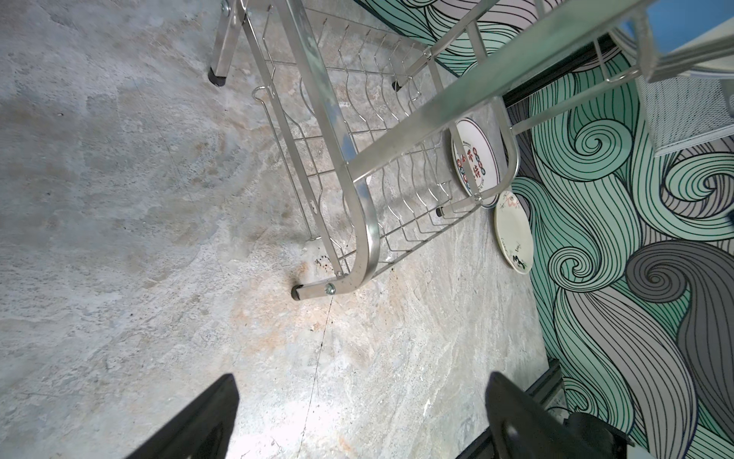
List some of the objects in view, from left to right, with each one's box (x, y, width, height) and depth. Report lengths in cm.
1. white floral plate: [451, 118, 49, 90], 62.3 cm
2. white floral plate: [495, 190, 39, 84], 66.4 cm

